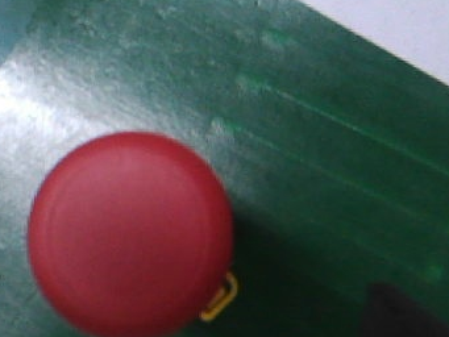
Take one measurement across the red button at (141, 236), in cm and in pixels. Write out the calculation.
Real span ≈ 4.0 cm
Endpoints: (28, 236), (232, 236)
Span in pixels = 232 − 28 = 204 px
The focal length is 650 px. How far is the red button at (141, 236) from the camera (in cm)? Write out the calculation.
Distance from the camera = focal length × real span ÷ span in pixels = 650 × 4.0 ÷ 204 = 12.7 cm
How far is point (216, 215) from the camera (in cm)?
12.4
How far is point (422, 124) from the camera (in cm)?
19.3
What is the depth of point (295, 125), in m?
0.193
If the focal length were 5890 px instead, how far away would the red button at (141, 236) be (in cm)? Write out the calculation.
Distance from the camera = focal length × real span ÷ span in pixels = 5890 × 4.0 ÷ 204 = 115.5 cm
